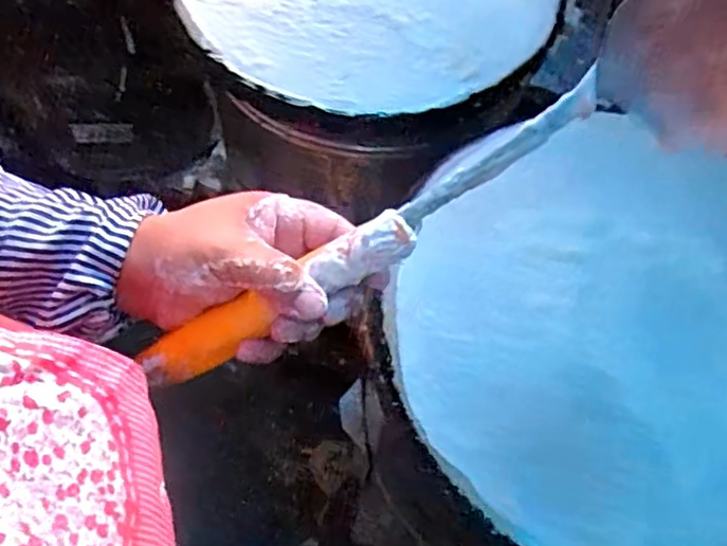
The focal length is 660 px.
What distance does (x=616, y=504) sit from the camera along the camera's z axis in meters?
0.429

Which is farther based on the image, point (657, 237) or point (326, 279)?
point (657, 237)

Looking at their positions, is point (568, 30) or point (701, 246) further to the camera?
point (568, 30)

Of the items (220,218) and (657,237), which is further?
(657,237)

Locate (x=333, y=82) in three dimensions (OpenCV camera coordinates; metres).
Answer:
(-0.028, -0.169, 0.586)

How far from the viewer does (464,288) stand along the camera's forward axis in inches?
19.22

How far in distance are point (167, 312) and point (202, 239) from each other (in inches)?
1.71

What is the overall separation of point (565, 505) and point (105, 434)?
30.3cm

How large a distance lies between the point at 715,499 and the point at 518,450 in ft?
0.406

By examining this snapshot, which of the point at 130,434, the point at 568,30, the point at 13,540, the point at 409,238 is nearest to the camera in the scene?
the point at 13,540

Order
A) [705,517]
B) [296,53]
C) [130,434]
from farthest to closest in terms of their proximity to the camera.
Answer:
[296,53] > [705,517] > [130,434]

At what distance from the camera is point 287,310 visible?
1.015ft

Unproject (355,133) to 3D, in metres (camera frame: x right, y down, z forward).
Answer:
(-0.010, -0.129, 0.617)

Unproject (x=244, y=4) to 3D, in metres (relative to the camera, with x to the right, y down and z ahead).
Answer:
(-0.114, -0.254, 0.622)

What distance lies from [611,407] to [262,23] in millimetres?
438

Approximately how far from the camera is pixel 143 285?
31.4 centimetres

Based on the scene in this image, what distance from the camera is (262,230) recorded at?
1.066 feet

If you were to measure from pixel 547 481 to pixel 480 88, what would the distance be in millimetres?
342

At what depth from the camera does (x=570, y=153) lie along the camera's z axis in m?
0.559

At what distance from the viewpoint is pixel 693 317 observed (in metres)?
0.488

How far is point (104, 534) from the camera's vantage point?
22.9cm

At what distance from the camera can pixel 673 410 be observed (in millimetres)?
454
